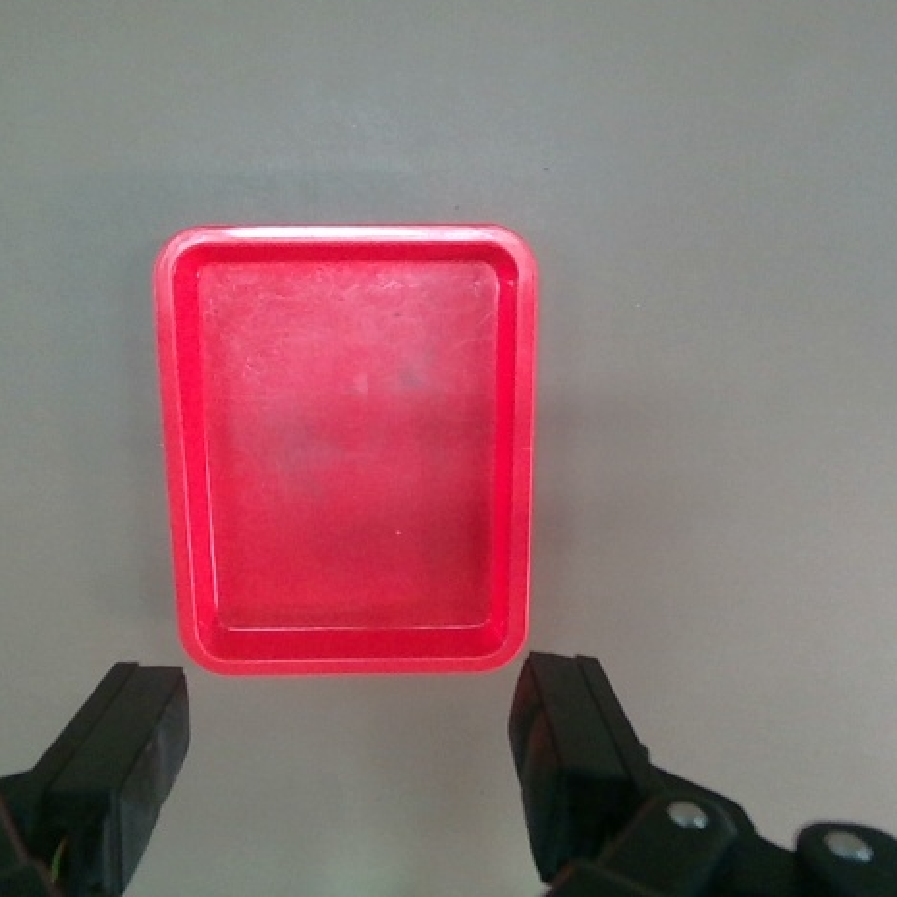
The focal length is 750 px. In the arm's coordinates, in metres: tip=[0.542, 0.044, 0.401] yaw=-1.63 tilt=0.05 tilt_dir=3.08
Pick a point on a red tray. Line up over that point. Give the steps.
Red tray: at (176, 452)
Spot straight below the gripper: (384, 425)
Gap right in the picture ≈ -0.150 m
Gap up in the picture ≈ -0.014 m
Picture right, in the arm's axes = (cos(yaw), sin(yaw)) = (cos(-1.63), sin(-1.63)) = (-0.059, -0.998)
Picture up, in the arm's axes = (-sin(yaw), cos(yaw)) = (0.998, -0.059)
Move = gap right × picture right + gap up × picture up = -0.150 × (-0.059, -0.998) + (-0.014) × (0.998, -0.059) = (-0.005, 0.151) m
New position = tip + move = (0.542, 0.044) + (-0.005, 0.151) = (0.537, 0.195) m
Distance to move = √((-0.005)² + 0.151²) = 0.151 m
Lined up already (within 0.02 m)? 0.151 ≥ 0.02, so no
